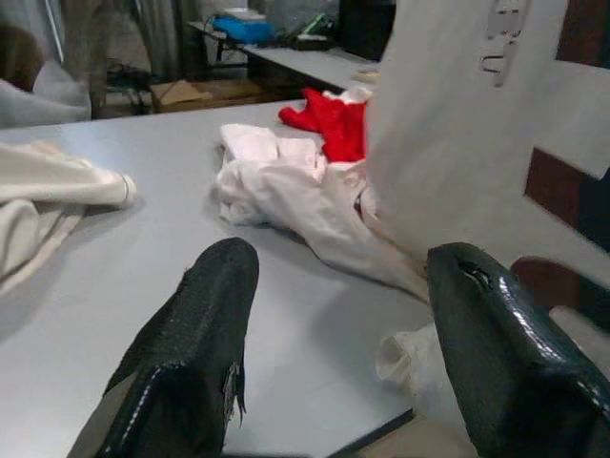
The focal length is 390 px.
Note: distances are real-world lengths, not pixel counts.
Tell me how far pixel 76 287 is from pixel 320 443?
0.239m

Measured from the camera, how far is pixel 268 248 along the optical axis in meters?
0.390

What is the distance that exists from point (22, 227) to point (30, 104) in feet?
3.042

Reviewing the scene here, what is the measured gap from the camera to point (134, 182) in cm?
48.4

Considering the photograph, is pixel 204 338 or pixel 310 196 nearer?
pixel 204 338

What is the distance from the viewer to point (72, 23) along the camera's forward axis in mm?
1170

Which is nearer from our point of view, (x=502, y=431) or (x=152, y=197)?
(x=502, y=431)

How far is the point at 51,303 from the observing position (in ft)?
1.019

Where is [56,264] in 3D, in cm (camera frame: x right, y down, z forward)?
(-22.7, 2.9, 34.9)

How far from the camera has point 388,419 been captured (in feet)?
0.815

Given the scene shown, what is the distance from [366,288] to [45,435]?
0.821 ft

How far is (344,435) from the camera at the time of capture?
239 mm

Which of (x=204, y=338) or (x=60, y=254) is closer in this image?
(x=204, y=338)

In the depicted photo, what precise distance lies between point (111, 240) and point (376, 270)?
0.264 m

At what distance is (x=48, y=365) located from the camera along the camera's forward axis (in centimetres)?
26.5

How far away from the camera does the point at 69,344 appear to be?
28.0cm

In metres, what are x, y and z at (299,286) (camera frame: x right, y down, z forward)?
(-0.006, 0.049, 0.347)

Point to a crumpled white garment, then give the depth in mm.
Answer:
(285, 180), 415 mm
